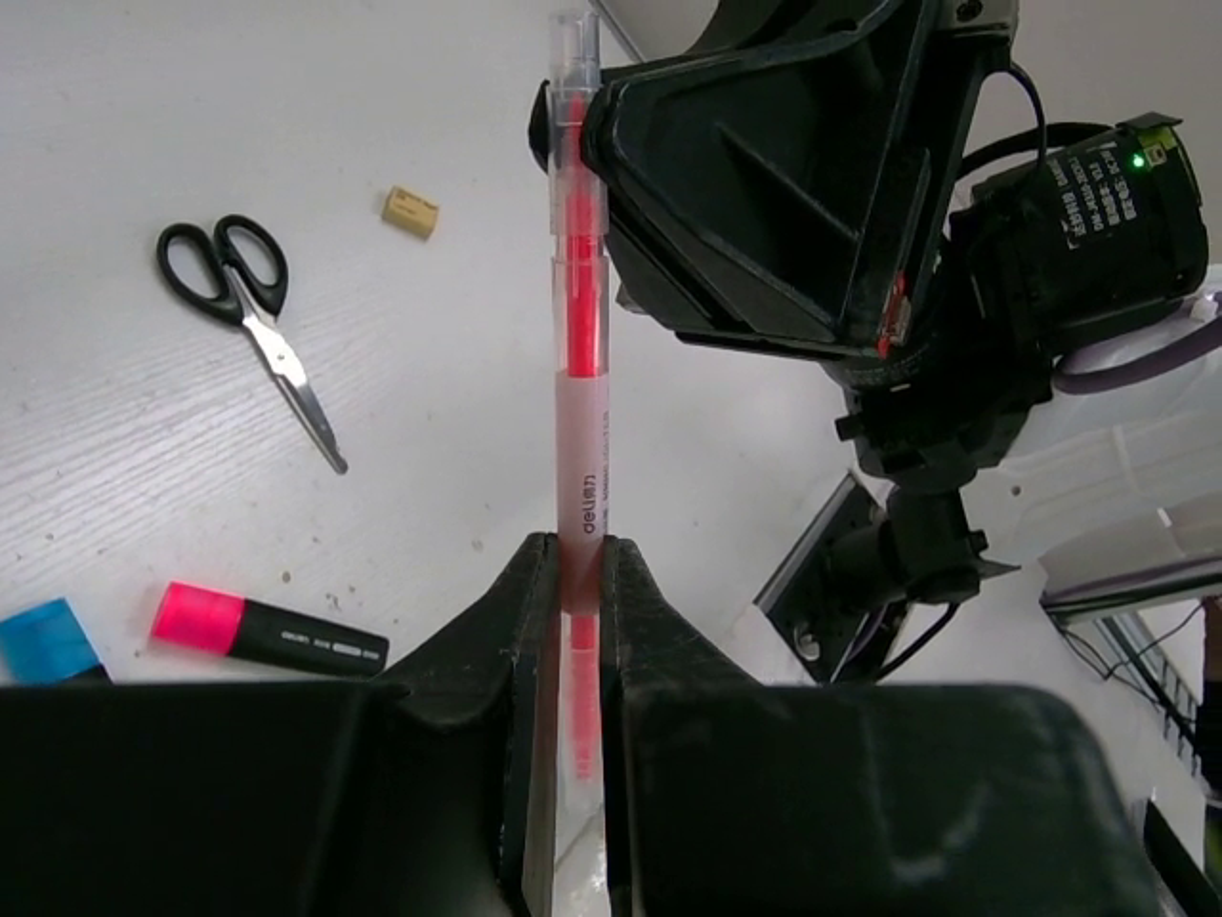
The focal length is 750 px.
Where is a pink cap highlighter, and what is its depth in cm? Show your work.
Location: (201, 619)
Endpoints: (265, 661), (278, 609)
Size in the image = sqrt((278 - 265)^2 + (661 - 609)^2) = 54 px
Actual size ≈ 2.4 cm
Depth = focal length * actual size / size in the image = 750 * 2.4 / 54 = 33.3 cm
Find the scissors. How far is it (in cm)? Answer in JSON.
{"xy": [249, 304], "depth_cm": 40.5}
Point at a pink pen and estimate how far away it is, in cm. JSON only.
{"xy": [579, 195], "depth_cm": 12.7}
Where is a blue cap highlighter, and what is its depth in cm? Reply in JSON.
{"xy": [44, 644], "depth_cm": 29.4}
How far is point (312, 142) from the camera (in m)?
0.473
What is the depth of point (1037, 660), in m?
0.761
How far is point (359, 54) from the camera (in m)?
0.525
